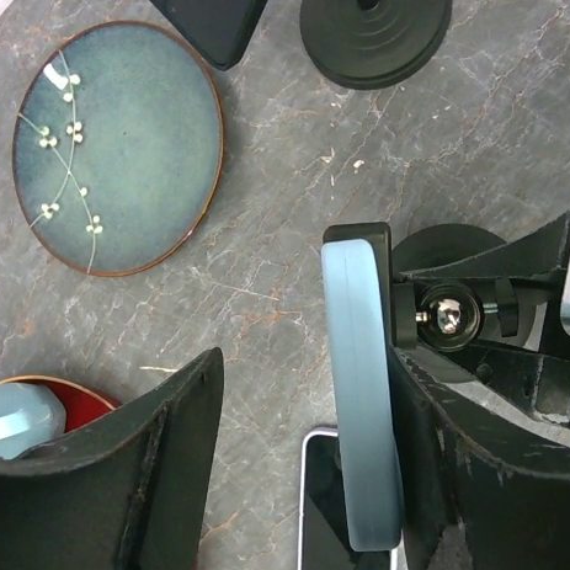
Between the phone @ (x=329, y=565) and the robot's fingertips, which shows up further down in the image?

In the image, the phone @ (x=329, y=565) appears further down.

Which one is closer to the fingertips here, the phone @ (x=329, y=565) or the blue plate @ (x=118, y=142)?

That's the phone.

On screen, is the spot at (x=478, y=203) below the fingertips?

No.

